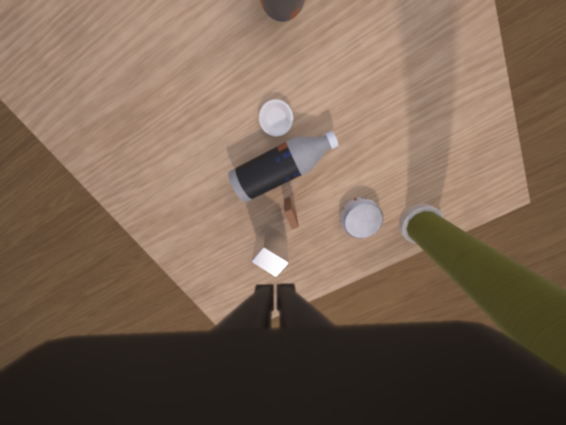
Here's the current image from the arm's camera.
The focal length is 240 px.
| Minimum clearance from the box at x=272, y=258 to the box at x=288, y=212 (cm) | 4.9 cm |
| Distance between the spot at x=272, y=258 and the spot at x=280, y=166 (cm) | 17.1 cm |
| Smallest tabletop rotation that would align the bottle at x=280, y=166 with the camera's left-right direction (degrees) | 26° |
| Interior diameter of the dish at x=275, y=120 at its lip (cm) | 5.4 cm |
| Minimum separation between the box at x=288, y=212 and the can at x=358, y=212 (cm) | 9.6 cm |
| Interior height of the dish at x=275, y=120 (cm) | 1.1 cm |
